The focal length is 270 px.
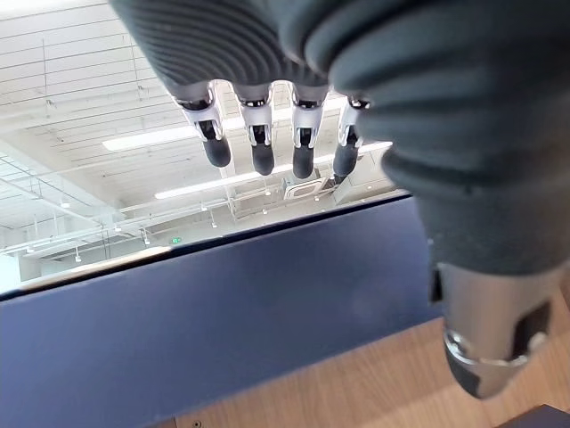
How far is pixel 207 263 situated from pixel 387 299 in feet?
0.292

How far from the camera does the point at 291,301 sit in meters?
0.127

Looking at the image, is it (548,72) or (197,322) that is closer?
(548,72)

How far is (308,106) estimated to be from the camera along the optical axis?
0.422 ft

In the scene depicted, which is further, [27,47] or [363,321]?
[27,47]

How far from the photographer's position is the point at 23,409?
10.4 cm

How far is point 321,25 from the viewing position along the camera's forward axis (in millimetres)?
50

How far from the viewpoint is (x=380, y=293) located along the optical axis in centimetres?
13.4

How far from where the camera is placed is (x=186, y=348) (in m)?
0.118

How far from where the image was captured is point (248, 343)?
0.397ft

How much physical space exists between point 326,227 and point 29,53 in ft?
8.454

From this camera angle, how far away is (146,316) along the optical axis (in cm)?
11.8

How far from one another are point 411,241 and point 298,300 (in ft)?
0.217

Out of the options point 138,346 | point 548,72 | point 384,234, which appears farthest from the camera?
point 384,234

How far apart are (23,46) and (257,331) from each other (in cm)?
256.2

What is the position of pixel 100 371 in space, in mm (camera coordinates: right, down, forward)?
(-80, 62, 111)

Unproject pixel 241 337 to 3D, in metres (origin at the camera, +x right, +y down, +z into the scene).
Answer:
(-0.023, 0.052, 0.121)

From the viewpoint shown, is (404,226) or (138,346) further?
(404,226)

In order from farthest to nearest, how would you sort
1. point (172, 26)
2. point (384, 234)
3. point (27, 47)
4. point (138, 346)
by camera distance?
point (27, 47)
point (384, 234)
point (138, 346)
point (172, 26)

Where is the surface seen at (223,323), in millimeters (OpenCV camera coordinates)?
(-31, 46, 122)

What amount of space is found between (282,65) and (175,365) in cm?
12.2

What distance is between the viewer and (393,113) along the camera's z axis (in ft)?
0.172

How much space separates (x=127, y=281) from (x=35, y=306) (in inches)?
1.48
